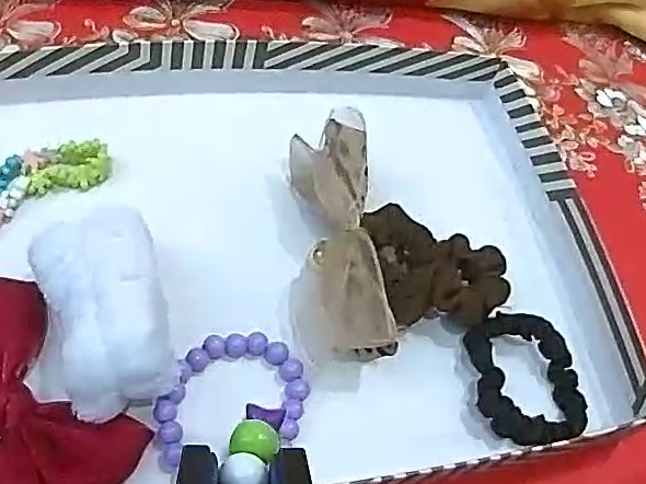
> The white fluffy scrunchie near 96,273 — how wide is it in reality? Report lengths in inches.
Approximately 1.6 inches
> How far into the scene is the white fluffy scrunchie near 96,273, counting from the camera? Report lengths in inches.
Approximately 9.5 inches
